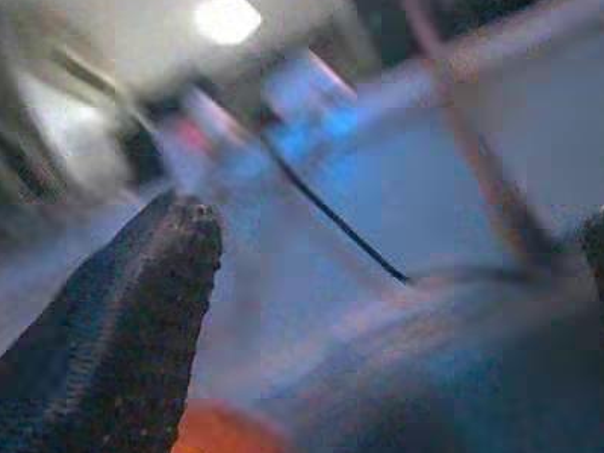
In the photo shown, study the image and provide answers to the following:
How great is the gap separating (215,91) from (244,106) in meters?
0.040

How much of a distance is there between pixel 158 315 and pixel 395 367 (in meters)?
0.461

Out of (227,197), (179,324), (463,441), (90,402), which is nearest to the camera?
(90,402)

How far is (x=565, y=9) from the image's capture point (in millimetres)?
562

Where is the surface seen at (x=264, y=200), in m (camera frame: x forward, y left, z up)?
(0.575, 0.034, 0.024)

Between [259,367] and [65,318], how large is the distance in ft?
1.748

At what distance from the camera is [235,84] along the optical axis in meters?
0.598

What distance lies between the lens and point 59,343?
6.9cm

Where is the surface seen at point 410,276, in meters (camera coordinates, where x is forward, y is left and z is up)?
(0.582, -0.104, -0.048)

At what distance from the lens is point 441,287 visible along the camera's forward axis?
1.888ft

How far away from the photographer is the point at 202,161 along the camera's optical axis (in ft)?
1.961

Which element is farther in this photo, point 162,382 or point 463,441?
point 463,441

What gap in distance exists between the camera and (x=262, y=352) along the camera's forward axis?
59.1 centimetres

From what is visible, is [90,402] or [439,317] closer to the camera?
[90,402]

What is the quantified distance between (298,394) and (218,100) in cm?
28.6

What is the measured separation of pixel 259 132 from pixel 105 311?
50.5cm

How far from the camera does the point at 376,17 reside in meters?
0.640

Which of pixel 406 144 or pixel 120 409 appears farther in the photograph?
pixel 406 144

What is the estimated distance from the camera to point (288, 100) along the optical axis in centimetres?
54.9

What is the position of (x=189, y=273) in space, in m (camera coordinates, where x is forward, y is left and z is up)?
(0.091, 0.016, -0.007)

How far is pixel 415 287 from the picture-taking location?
0.581 m

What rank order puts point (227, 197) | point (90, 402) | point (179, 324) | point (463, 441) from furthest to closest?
point (227, 197), point (463, 441), point (179, 324), point (90, 402)

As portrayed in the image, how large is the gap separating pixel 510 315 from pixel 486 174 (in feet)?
0.425
